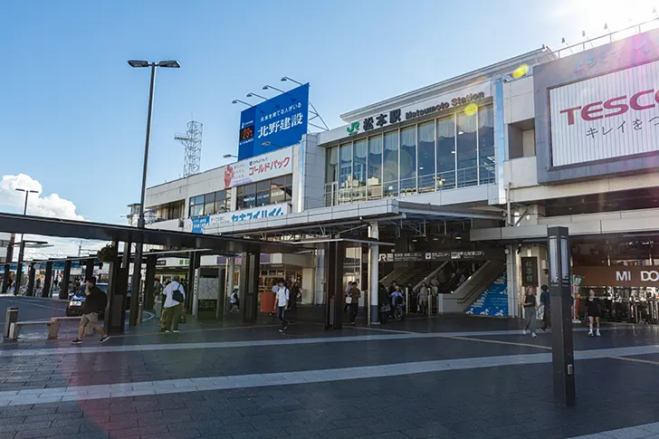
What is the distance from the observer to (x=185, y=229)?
41250mm

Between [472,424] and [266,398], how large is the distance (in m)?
2.66

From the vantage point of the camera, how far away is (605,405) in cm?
634

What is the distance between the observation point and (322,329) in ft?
51.4

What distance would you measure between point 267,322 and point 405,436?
13.5 meters

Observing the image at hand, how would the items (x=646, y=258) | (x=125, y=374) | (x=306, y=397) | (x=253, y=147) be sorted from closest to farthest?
(x=306, y=397), (x=125, y=374), (x=646, y=258), (x=253, y=147)

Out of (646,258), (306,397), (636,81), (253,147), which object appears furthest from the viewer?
(253,147)

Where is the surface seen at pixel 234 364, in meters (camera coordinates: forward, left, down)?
(8.81, 1.77, 2.71)

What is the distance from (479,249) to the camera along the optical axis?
77.6 ft

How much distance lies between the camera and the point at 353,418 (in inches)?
219

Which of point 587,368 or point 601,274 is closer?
point 587,368

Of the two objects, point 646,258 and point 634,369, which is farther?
point 646,258

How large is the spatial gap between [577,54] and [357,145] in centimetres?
1282

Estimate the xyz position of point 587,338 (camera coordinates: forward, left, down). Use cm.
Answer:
(1441, -791, 366)

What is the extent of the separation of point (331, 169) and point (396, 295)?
1243cm

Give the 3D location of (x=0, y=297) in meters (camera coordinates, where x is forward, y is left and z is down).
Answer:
(38.12, 26.67, 6.31)

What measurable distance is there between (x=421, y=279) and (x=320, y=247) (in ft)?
43.0

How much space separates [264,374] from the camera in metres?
7.95

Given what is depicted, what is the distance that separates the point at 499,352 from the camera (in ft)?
36.4

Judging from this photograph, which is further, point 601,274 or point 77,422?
point 601,274

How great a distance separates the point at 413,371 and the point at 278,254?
22071 mm

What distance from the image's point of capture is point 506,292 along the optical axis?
23.6m

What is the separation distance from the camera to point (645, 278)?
68.3 feet
